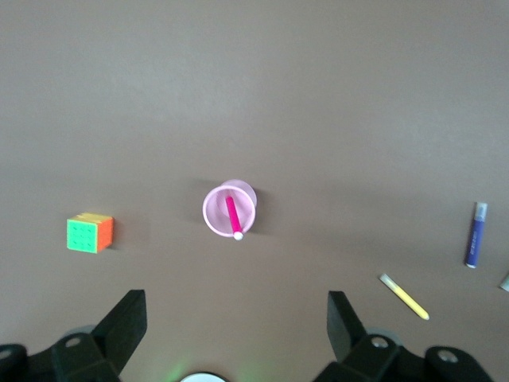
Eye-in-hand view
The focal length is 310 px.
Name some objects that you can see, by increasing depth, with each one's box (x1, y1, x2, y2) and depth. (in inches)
- pink marker: [226, 196, 243, 240], 20.7 in
- pink cup: [203, 180, 257, 240], 23.3 in
- blue marker: [465, 202, 488, 268], 23.5 in
- colorful puzzle cube: [67, 212, 114, 253], 23.5 in
- yellow marker: [379, 274, 429, 320], 24.8 in

